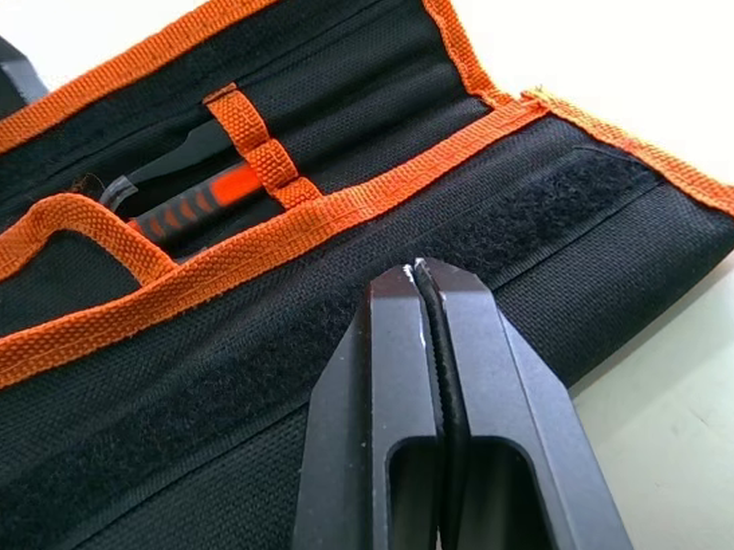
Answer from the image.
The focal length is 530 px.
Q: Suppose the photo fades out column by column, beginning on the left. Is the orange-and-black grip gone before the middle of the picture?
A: yes
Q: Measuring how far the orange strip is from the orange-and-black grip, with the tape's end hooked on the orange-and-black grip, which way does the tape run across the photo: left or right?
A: right
